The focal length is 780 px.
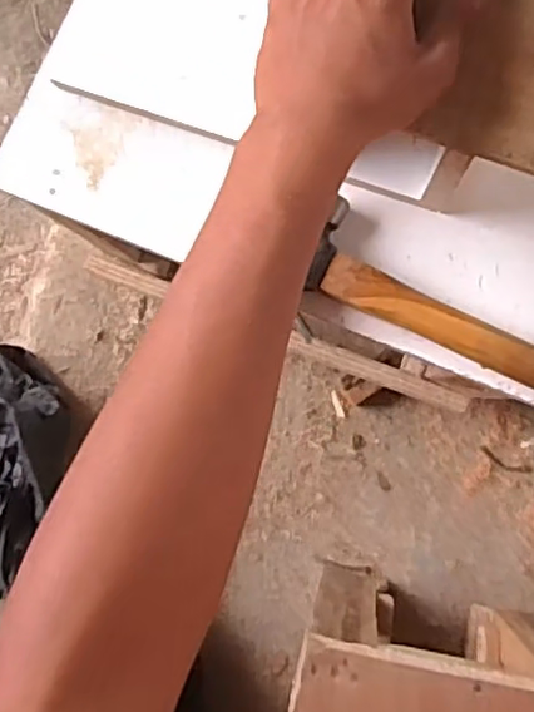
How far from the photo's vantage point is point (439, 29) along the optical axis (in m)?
0.357

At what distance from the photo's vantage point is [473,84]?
377 millimetres

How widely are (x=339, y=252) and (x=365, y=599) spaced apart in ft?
1.063

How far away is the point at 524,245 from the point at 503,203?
31mm

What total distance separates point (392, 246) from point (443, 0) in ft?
0.588

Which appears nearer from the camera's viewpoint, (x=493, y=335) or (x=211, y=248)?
(x=211, y=248)

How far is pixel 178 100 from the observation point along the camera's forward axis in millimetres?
517

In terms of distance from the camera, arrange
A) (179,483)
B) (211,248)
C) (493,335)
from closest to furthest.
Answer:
1. (179,483)
2. (211,248)
3. (493,335)

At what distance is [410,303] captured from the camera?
1.623ft

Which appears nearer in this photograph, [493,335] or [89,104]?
[493,335]

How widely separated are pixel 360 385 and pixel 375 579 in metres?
0.172

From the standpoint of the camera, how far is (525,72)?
14.77 inches

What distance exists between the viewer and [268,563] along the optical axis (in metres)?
0.781

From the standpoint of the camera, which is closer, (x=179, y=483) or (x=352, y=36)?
(x=179, y=483)

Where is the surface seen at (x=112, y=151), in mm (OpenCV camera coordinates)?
(-109, -148, 539)

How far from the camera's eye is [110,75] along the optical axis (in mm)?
527

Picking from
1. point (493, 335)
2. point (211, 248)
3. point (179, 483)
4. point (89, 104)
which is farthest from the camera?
point (89, 104)

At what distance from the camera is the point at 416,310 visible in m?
0.496

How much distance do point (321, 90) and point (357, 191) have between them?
0.574 feet

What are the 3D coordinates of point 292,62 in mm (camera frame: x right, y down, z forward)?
(12, -140, 349)

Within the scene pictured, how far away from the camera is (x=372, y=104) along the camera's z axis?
13.64 inches

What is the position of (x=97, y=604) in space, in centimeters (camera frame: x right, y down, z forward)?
(-5.7, 8.1, 28.8)

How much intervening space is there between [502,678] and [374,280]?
0.277 meters
